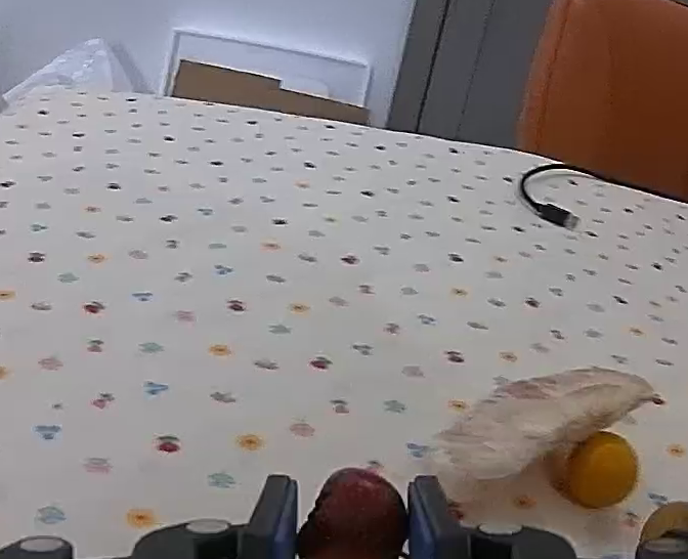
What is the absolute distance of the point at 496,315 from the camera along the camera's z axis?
13.10 inches

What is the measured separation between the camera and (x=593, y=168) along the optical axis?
1.955 ft

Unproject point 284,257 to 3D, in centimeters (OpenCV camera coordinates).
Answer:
(-2.7, -1.0, 34.1)

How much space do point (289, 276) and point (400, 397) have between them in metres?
0.086

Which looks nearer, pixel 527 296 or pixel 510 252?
pixel 527 296

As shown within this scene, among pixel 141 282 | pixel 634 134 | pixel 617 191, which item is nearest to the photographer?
pixel 141 282

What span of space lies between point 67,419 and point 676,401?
0.237 m

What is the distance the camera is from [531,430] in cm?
22.4

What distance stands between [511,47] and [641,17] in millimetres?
1037

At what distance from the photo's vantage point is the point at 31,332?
25.6cm

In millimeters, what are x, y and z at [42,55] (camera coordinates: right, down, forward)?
(-729, -546, 1690)

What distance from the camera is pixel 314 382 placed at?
0.871 ft

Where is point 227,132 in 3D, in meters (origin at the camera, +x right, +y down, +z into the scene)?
(-0.075, -0.095, 0.480)

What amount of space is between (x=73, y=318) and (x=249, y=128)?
256 mm

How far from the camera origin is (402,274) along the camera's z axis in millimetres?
351

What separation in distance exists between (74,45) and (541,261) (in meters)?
1.586

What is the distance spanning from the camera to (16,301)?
270 mm

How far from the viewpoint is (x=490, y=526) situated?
0.714 feet

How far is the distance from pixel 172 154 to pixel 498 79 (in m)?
1.374

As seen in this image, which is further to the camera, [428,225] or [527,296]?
[428,225]

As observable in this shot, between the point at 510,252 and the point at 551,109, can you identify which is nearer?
the point at 510,252

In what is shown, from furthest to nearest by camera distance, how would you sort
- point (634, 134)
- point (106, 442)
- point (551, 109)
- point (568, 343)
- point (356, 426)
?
1. point (634, 134)
2. point (551, 109)
3. point (568, 343)
4. point (356, 426)
5. point (106, 442)

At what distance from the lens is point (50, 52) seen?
1686mm
